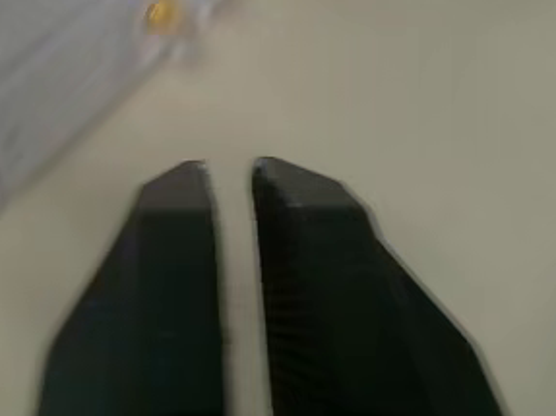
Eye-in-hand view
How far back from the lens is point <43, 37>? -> Estimated at 0.211 meters.
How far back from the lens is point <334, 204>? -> Estimated at 0.080 meters.
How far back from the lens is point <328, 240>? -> Estimated at 0.075 meters.
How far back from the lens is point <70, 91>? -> Estimated at 0.242 meters.
